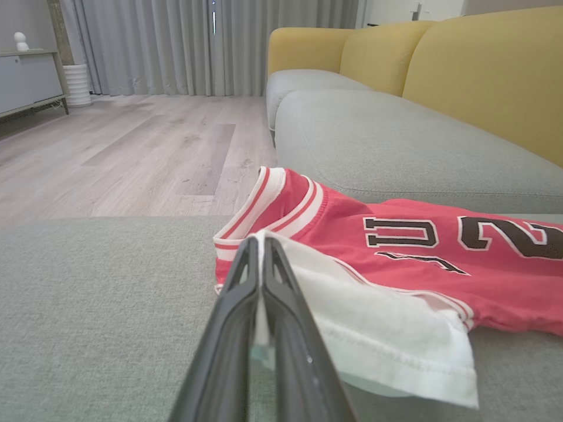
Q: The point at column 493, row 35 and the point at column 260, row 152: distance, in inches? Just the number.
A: 42.3
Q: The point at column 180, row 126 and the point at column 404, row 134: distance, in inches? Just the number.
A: 69.7
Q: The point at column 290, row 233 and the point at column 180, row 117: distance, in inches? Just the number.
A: 92.3
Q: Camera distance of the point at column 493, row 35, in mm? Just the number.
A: 923
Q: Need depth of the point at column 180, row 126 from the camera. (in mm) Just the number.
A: 2063
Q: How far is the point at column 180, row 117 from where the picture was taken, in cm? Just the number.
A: 228.7
